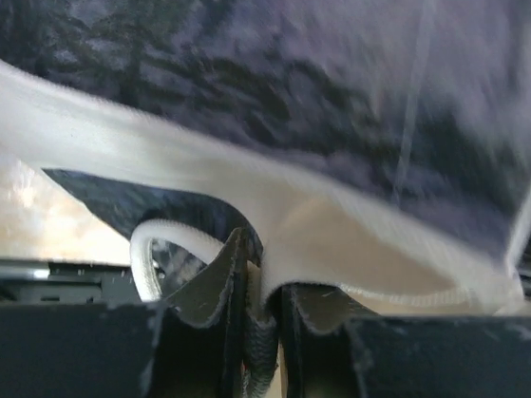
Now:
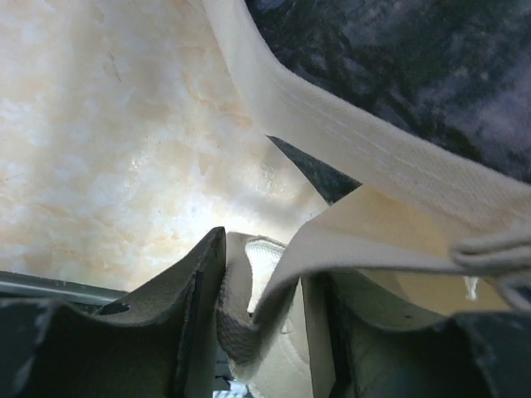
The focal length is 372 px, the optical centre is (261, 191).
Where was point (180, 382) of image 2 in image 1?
on the gripper
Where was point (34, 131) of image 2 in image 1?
out of view
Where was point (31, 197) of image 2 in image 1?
out of view
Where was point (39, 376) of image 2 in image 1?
on the gripper
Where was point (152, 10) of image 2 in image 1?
out of view
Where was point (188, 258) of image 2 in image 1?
on the gripper
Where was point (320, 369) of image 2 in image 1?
on the gripper
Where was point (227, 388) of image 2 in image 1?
hidden
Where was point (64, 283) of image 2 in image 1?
out of view
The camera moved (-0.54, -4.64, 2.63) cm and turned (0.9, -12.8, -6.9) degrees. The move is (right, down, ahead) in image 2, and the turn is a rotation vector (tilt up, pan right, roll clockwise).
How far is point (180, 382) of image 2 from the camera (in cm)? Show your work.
In image 1: it moves with the camera, so can't triangulate
Depth ≈ 7.4 cm
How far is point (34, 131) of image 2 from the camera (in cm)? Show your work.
In image 1: out of view, so can't triangulate
Depth ≈ 26.2 cm
